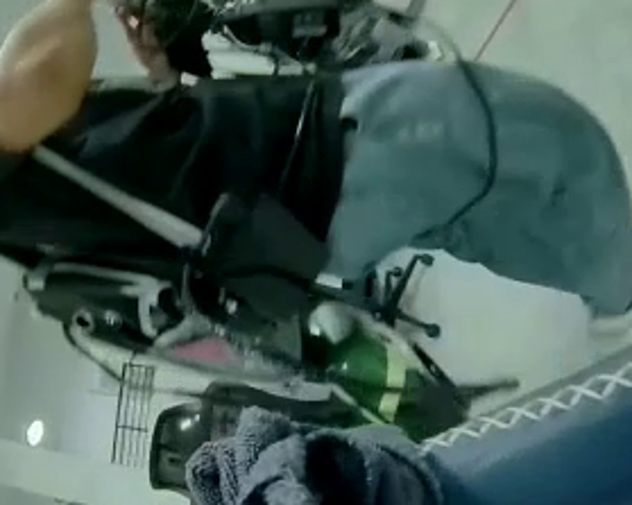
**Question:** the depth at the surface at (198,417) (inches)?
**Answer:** 35.9

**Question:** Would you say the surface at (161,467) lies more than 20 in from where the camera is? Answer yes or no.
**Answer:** yes

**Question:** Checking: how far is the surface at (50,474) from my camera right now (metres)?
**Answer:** 1.355

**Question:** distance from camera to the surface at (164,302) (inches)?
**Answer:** 13.6

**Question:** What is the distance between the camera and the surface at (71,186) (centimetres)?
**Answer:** 31.5

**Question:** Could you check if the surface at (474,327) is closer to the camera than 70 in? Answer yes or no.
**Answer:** yes

